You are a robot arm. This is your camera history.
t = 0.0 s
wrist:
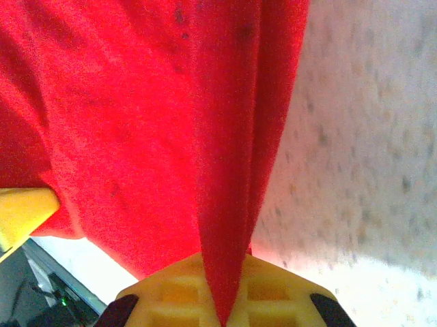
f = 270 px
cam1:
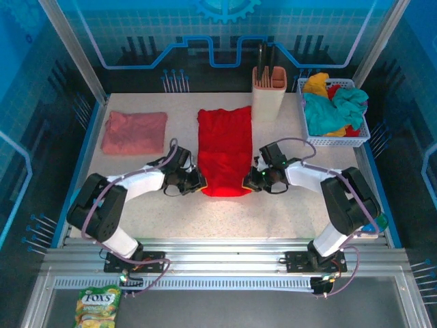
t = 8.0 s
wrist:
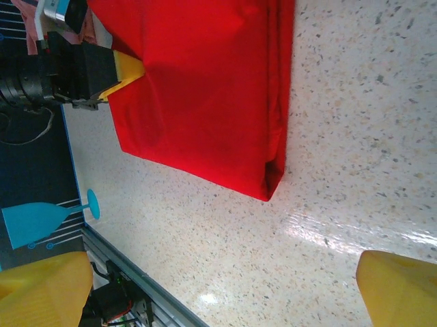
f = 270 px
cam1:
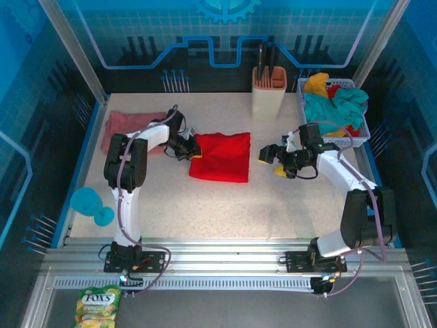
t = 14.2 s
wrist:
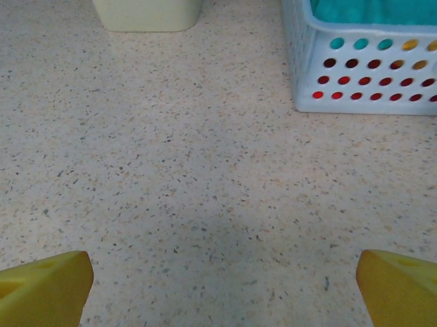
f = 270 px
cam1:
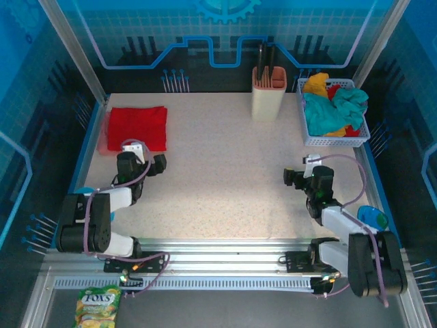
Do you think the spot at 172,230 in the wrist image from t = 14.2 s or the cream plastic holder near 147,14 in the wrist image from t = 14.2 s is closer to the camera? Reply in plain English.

The spot at 172,230 in the wrist image from t = 14.2 s is closer.

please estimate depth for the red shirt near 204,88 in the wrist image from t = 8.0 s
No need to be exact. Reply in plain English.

About 23 cm.

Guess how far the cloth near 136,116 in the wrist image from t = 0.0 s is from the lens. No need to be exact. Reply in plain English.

Its depth is about 12 cm.

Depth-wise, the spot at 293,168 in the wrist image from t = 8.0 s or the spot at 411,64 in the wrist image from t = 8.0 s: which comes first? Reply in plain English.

Should be the spot at 411,64 in the wrist image from t = 8.0 s.

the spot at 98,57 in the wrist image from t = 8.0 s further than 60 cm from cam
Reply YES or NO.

NO.

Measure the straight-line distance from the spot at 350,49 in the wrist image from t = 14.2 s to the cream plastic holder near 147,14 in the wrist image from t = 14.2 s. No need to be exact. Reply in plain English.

Just about 23 cm.

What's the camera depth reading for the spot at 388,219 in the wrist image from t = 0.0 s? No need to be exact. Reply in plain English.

That's 8 cm.

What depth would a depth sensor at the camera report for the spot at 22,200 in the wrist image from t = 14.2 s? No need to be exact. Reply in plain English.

The depth is 19 cm.

